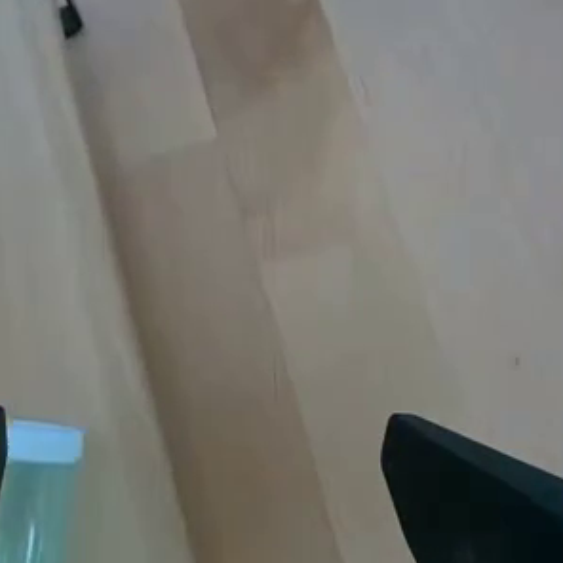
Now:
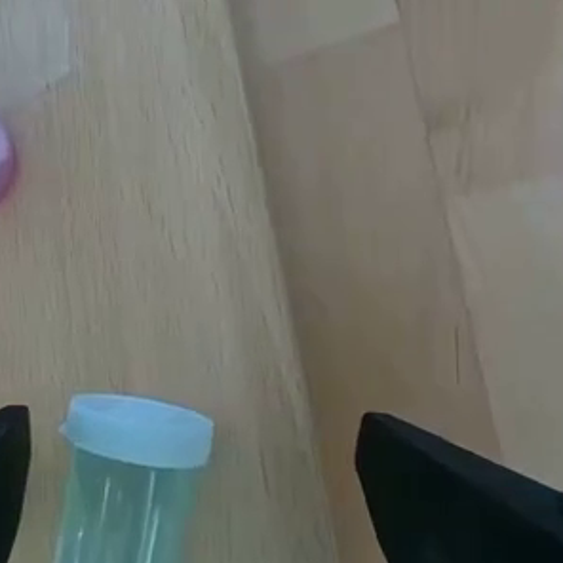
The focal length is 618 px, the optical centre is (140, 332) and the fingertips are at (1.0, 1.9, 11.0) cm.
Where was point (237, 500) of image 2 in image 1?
[104, 490]
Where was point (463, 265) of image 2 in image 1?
[274, 312]
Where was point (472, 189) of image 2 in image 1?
[277, 258]
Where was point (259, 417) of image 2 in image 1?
[119, 429]
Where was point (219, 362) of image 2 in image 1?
[87, 390]
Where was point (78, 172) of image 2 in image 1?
out of view
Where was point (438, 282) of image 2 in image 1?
[257, 325]
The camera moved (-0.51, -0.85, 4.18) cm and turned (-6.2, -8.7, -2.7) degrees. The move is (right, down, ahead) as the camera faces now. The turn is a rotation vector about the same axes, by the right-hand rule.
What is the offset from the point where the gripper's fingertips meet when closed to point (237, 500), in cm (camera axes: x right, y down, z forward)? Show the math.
Same point in image 1: (104, 490)
Lens distortion: small
Corrected for the turn = (104, 490) rotated by (6.2, 8.7, 2.7) degrees = (192, 421)
Disparity in y = 421 - 500 = -79 px
Pixels from centre = 421 - 332 = 89 px
Depth = (focal length * move down - pixels from centre * move ahead) / disparity = (618 * (-0.85) - 89 * 4.18) / (-79) = (-525.3 - 372.02) / (-79) = -897.32 / (-79) = 11.4 cm
Right of the camera = (x - centre x) * depth / focal length = (237 - 140) * 11.4 / 618 = 1.8 cm
Down from the camera = (y - centre y) * depth / focal length = (500 - 332) * 11.4 / 618 = 3.1 cm
Offset = (right, down, depth) - fingertips = (1.8, 3.1, 11.4) - (1.0, 1.9, 11.0) = (0.8, 1.2, 0.4) cm
Would closing now pinch that exact spot? maybe
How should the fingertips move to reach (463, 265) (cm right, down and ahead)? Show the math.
Same point in image 1: (274, 312)
Lens distortion: small
Corrected for the turn = (274, 312) rotated by (6.2, 8.7, 2.7) degrees = (381, 251)
Disparity in x = 381 - 463 = -82 px
Pixels from centre = 381 - 140 = 241 px
Depth = (focal length * move right - pixels from centre * move ahead) / disparity = (618 * (-0.51) - 241 * 4.18) / (-82) = (-315.18 - 1007.38) / (-82) = -1322.56 / (-82) = 16.1 cm
Right of the camera = (x - centre x) * depth / focal length = (463 - 140) * 16.1 / 618 = 8.4 cm
Down from the camera = (y - centre y) * depth / focal length = (265 - 332) * 16.1 / 618 = -1.7 cm
Offset = (right, down, depth) - fingertips = (8.4, -1.7, 16.1) - (1.0, 1.9, 11.0) = (7.4, -3.6, 5.1) cm
Would closing now pinch that exact spot? no
